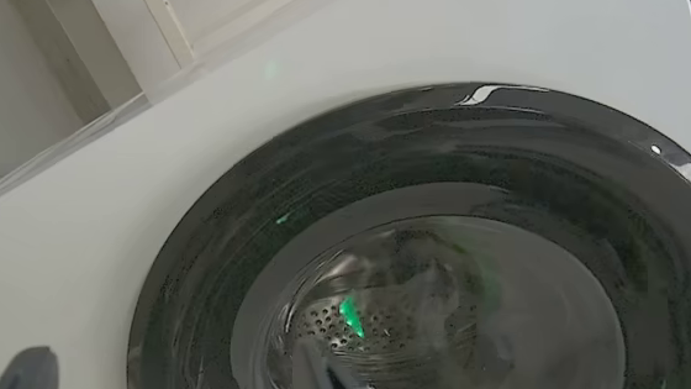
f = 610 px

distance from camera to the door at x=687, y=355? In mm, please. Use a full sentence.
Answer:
From where the picture was taken, the door at x=687, y=355 is about 468 mm away.
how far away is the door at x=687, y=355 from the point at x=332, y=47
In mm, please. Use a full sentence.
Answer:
The vector from the point at x=332, y=47 to the door at x=687, y=355 has a length of 320 mm.
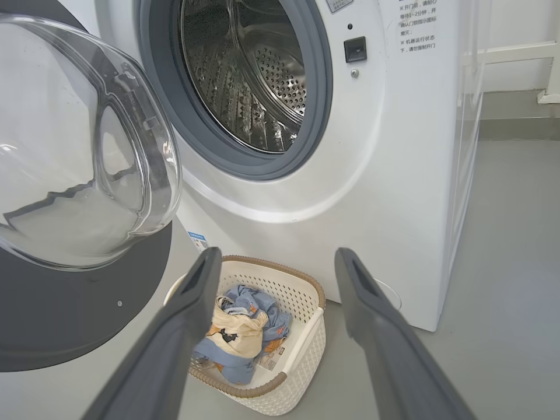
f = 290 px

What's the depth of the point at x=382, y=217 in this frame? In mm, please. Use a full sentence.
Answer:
In camera coordinates, the point at x=382, y=217 has a depth of 362 mm.
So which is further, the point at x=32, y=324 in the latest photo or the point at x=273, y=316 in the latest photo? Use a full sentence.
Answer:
Of the point at x=32, y=324 in the latest photo and the point at x=273, y=316 in the latest photo, the one with the larger depth is the point at x=273, y=316 in the latest photo.
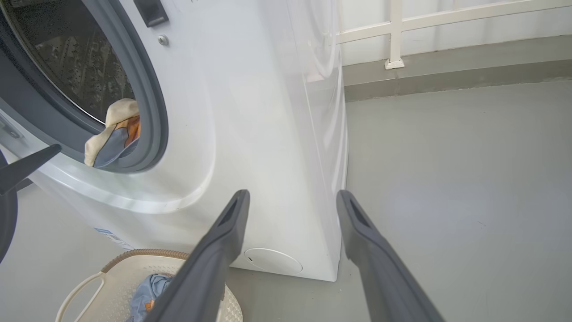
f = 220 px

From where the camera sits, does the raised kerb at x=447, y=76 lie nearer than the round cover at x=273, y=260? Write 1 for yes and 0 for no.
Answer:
0
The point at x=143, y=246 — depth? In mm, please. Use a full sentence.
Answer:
The point at x=143, y=246 has a depth from the camera of 484 mm.
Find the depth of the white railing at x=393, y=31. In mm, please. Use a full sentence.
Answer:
Relative to the camera, the white railing at x=393, y=31 sits at a depth of 731 mm.
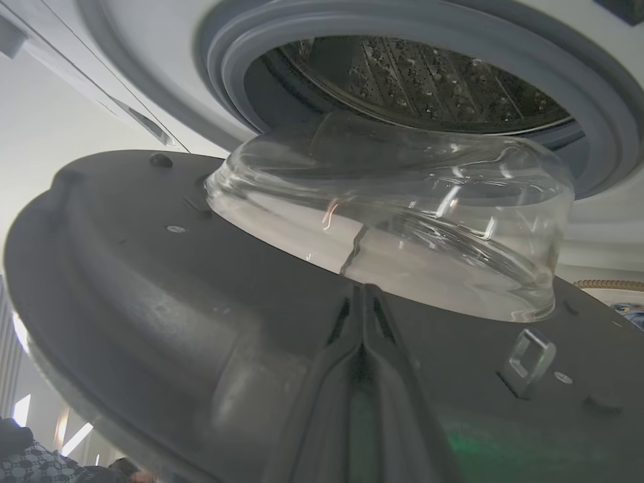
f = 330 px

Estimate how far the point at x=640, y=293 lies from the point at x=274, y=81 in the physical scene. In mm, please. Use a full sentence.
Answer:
From the point at x=274, y=81 to the point at x=640, y=293 it is 478 mm.
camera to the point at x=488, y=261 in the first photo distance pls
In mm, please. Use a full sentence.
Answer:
The camera depth at the point at x=488, y=261 in the first photo is 483 mm.
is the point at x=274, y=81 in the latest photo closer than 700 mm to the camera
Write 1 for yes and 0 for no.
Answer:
1
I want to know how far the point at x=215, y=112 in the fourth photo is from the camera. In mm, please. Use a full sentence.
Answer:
The depth of the point at x=215, y=112 in the fourth photo is 302 mm.
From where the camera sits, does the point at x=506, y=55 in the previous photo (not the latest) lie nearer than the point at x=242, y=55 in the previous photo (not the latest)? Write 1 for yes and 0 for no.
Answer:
0
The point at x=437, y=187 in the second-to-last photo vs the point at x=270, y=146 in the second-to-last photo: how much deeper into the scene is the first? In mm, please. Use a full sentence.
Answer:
Subtracting the depth of the point at x=270, y=146 in the second-to-last photo from that of the point at x=437, y=187 in the second-to-last photo gives 280 mm.
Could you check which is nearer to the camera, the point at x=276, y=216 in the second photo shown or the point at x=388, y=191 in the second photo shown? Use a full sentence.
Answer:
Comparing the point at x=276, y=216 in the second photo shown with the point at x=388, y=191 in the second photo shown, the nearer to the camera is the point at x=388, y=191 in the second photo shown.
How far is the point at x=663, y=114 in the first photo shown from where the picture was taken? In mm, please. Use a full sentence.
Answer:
The camera's distance to the point at x=663, y=114 in the first photo shown comes out to 420 mm.
